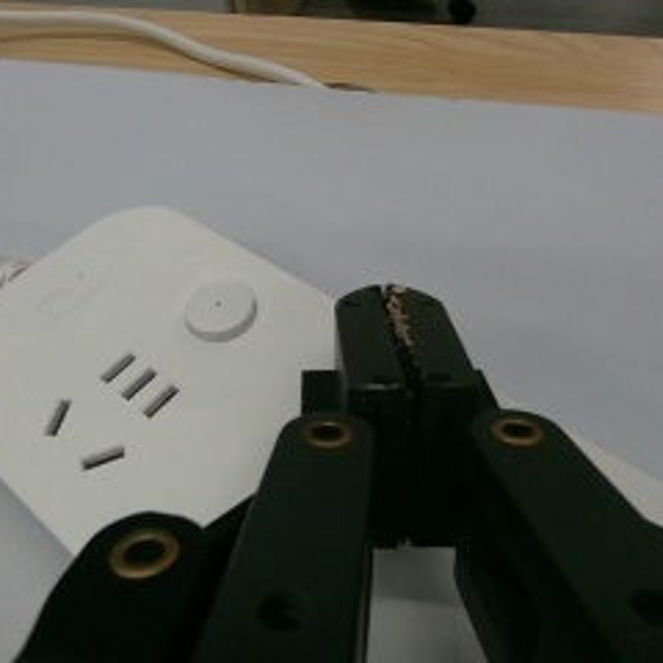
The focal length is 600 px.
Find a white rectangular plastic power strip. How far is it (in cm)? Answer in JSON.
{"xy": [117, 401], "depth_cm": 11.2}
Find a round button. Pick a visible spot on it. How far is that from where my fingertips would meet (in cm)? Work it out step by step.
Where the fingertips would meet: at (375, 366), depth ≈ 11.2 cm
Round button: at (219, 308), depth ≈ 12.1 cm
Forward = object depth − fingertip depth = 12.1 − 11.2 = 0.9 cm
Right of the fingertips ≈ -3.1 cm
Down from the fingertips ≈ -1.1 cm
Distance = √(forward² + right² + down²) = √(0.9² + (-3.1)² + (-1.1)²) = 3.4 cm
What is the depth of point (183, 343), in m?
0.12
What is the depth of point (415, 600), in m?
0.09
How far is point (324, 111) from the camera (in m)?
0.23
